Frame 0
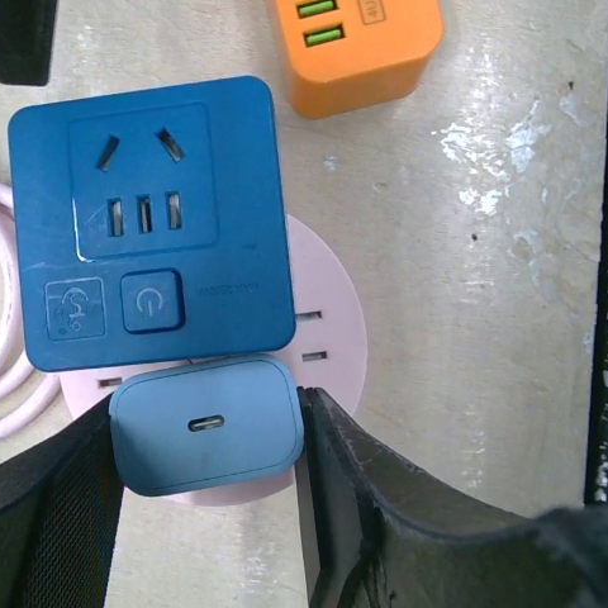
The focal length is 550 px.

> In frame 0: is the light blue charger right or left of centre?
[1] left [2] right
1
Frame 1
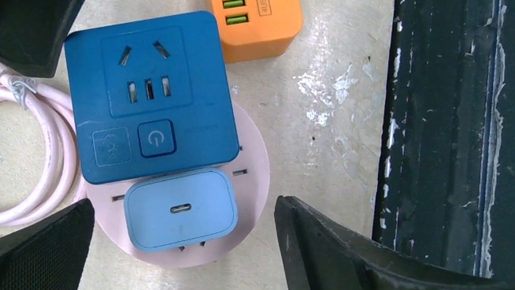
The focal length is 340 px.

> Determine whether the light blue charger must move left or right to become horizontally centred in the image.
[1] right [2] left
1
